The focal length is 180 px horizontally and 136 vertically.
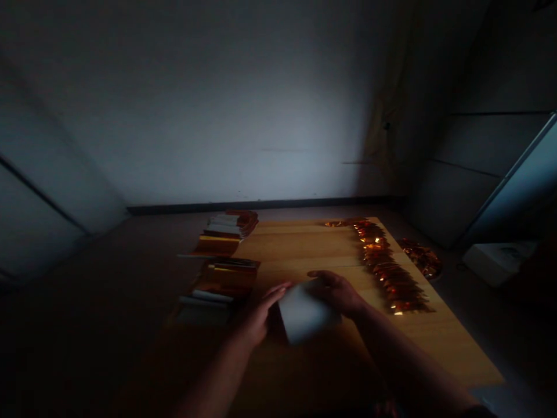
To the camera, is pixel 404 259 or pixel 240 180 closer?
pixel 404 259

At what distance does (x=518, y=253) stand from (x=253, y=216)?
138.0cm

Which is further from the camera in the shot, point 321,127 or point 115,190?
point 115,190

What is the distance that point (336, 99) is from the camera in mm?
1237

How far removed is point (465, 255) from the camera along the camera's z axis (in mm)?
881

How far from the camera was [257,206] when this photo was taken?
197.3 cm

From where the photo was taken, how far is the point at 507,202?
0.676 meters

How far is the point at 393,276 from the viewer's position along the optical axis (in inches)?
16.70

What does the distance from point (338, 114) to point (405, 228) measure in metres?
1.270

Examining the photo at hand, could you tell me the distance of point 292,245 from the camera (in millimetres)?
603

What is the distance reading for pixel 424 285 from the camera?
0.387m

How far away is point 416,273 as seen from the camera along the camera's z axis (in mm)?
421

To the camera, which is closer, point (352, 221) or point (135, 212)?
point (352, 221)

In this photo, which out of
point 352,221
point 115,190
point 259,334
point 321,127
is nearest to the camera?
point 259,334

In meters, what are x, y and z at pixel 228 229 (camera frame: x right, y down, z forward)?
(-0.149, 0.085, 0.639)

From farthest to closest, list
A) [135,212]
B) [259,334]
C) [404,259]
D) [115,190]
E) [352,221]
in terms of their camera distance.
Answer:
1. [135,212]
2. [115,190]
3. [352,221]
4. [404,259]
5. [259,334]

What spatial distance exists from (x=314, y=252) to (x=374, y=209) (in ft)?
4.088

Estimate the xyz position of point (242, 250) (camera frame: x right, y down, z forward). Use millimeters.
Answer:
(-104, 171, 623)

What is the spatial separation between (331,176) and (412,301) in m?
1.439

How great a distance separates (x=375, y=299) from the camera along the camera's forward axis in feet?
1.249

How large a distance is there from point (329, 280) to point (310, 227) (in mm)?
333

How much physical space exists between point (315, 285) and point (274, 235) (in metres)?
0.309

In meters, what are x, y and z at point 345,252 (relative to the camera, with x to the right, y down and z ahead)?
(0.202, 0.179, 0.531)
